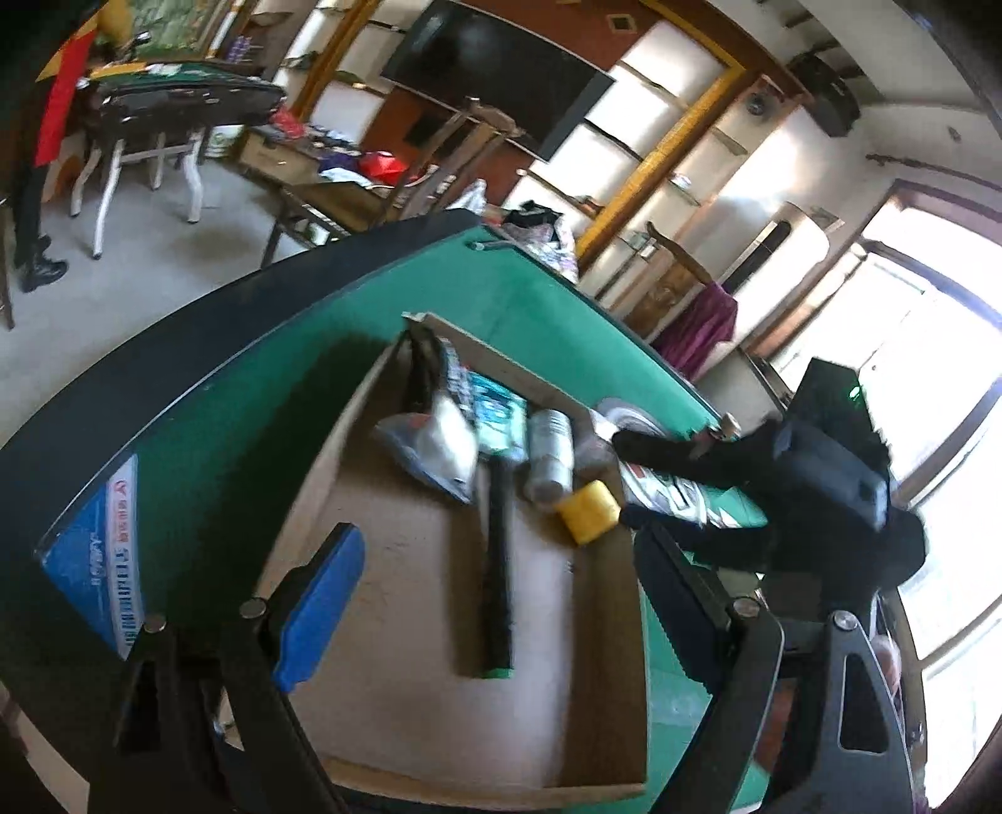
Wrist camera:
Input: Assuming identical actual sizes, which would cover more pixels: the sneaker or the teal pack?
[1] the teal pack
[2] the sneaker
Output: [1] the teal pack
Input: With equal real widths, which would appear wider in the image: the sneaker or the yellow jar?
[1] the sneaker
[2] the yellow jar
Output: [2] the yellow jar
